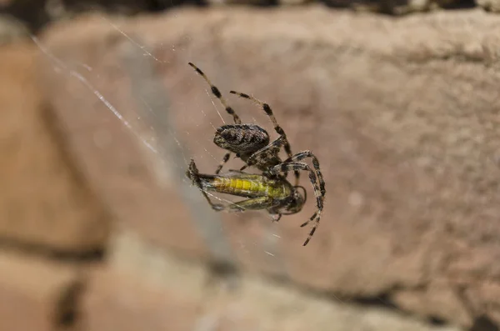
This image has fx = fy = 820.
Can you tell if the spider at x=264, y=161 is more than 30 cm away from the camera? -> No.
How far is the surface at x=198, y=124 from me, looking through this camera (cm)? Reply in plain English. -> Estimated at 14 cm.
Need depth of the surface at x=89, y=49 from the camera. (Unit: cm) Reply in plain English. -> It's about 15 cm away.
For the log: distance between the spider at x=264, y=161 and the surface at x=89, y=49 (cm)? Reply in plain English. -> Roughly 5 cm in a straight line.
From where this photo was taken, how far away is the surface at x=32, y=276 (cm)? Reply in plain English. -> Depth: 18 cm.
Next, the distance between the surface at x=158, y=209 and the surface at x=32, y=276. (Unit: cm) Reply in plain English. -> Looks like 4 cm.
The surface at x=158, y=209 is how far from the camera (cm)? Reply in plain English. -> Approximately 16 cm.
